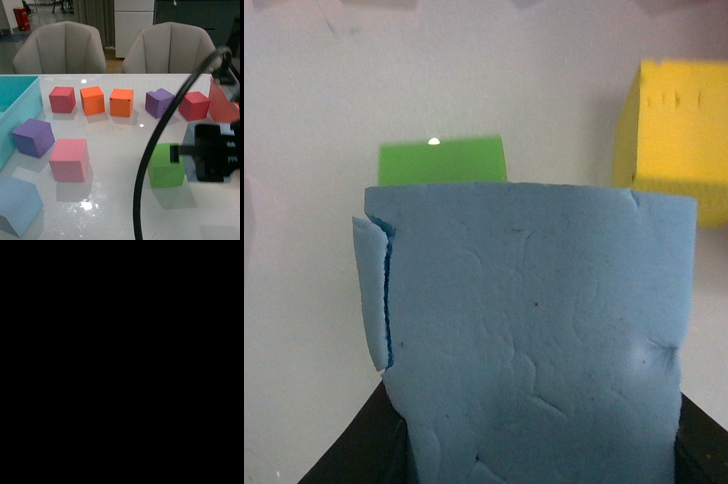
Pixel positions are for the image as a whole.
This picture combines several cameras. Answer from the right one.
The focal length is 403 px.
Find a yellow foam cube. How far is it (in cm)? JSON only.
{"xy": [698, 136], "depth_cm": 18.0}
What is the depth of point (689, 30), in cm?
26.3
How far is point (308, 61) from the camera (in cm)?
30.2
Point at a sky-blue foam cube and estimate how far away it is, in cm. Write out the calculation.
Location: (533, 323)
Endpoints: (365, 332), (685, 332)
Size in pixels = 685 - 365 = 320 px
True size ≈ 5.6 cm
Depth = focal length * true size / size in pixels = 403 * 5.6 / 320 = 7.1 cm
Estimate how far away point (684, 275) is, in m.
0.067
